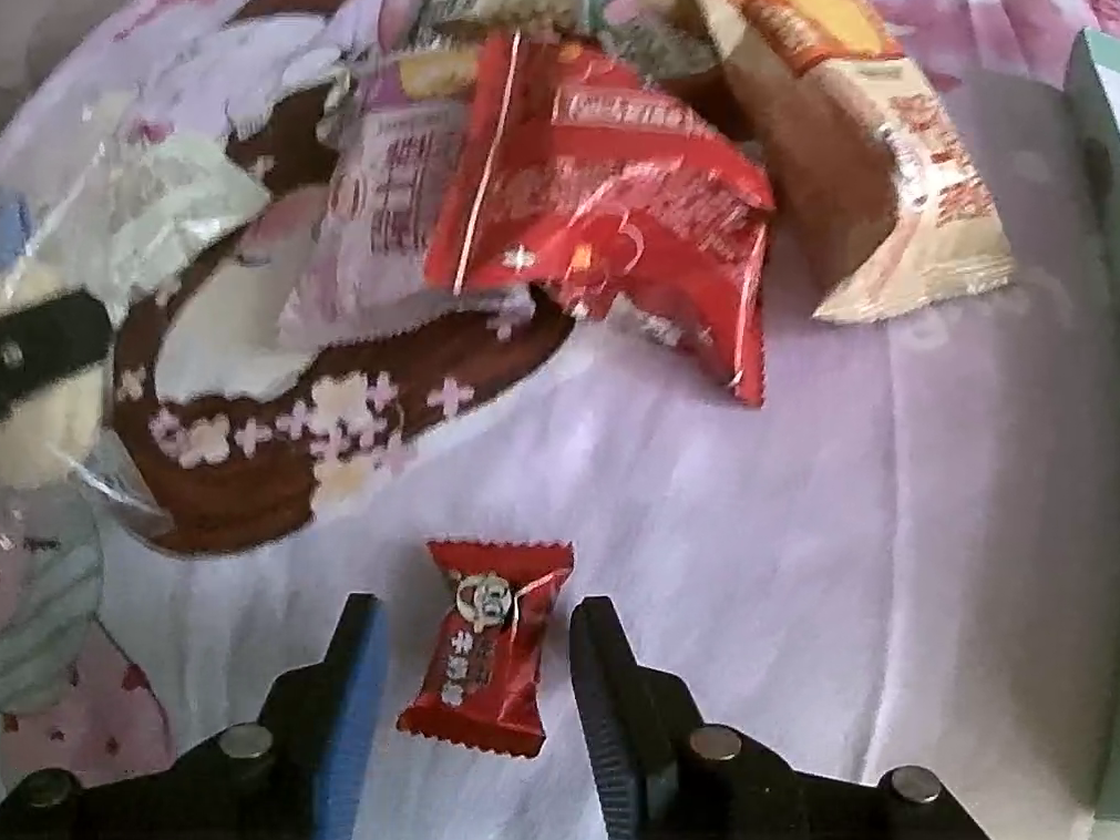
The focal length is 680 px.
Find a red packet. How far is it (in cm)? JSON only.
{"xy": [605, 208], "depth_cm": 12.0}
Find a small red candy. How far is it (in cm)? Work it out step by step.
Pixel: (483, 652)
Edges: (468, 748), (502, 542)
Size in the image = √((502 − 468)² + (748 − 542)²) = 209 px
Actual size ≈ 4.0 cm
Depth = focal length × actual size ÷ size in the image = 680 × 4.0 ÷ 209 = 13.0 cm
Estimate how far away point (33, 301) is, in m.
0.123
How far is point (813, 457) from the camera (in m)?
0.129
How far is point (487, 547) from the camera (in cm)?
13.1
